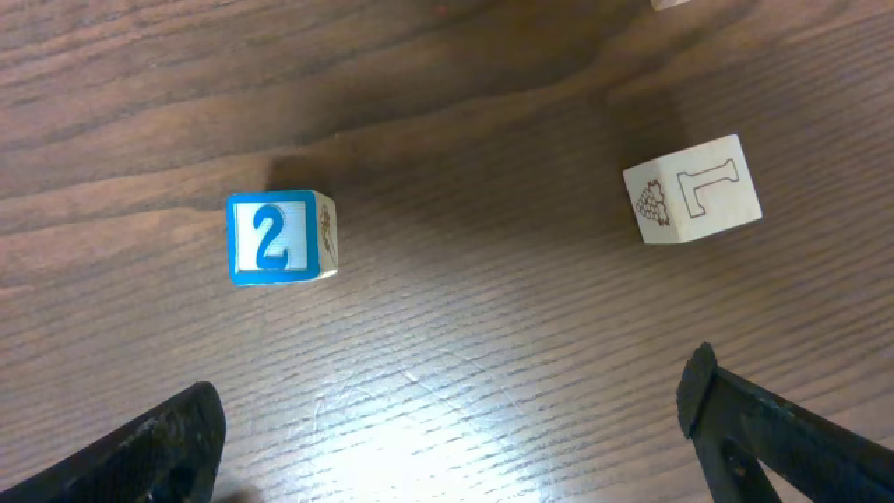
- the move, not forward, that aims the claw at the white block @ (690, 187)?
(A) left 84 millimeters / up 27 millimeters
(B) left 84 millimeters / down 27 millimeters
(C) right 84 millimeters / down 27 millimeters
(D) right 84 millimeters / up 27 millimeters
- (D)
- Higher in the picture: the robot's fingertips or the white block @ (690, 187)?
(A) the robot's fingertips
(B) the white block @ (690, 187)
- (B)
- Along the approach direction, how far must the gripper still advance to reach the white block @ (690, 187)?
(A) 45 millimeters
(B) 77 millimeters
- (B)
